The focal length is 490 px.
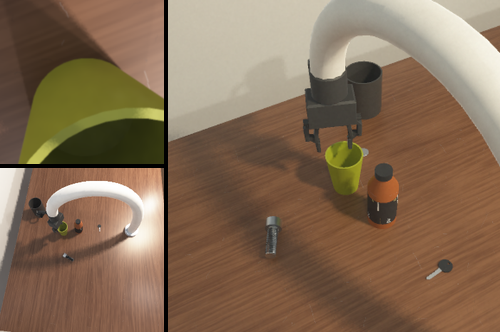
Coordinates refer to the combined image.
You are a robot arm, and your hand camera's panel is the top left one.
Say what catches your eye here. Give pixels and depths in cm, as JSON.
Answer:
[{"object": "cup", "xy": [120, 154], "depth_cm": 22.7}]

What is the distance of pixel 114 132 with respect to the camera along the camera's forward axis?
233 millimetres

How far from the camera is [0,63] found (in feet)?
0.72

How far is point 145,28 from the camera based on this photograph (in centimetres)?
22.3

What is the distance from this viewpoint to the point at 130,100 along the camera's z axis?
0.471ft

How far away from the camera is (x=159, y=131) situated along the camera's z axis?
0.20 meters
